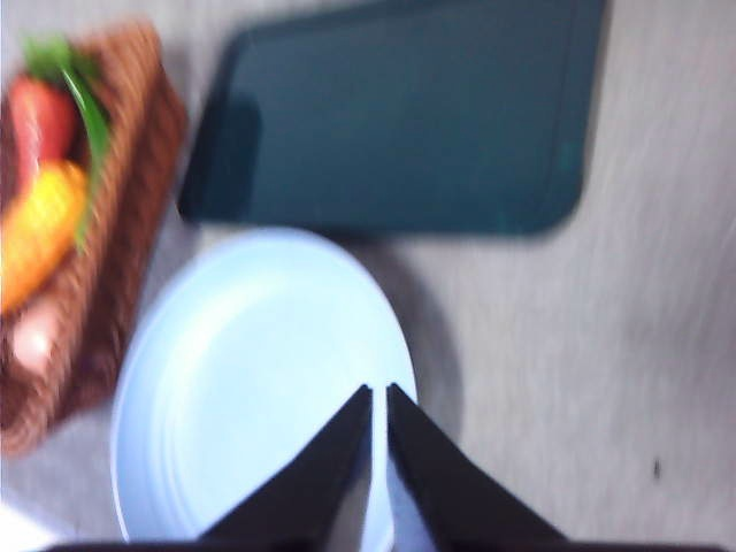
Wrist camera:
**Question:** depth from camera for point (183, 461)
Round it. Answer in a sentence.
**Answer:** The camera sees point (183, 461) at a depth of 0.31 meters.

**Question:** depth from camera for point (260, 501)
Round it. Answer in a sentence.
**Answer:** The camera sees point (260, 501) at a depth of 0.07 meters.

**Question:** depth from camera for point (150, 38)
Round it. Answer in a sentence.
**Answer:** The camera sees point (150, 38) at a depth of 0.35 meters.

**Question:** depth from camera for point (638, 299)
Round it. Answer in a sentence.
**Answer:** The camera sees point (638, 299) at a depth of 0.21 meters.

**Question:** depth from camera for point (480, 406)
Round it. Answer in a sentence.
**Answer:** The camera sees point (480, 406) at a depth of 0.23 meters.

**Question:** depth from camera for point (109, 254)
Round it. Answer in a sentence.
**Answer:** The camera sees point (109, 254) at a depth of 0.33 meters.

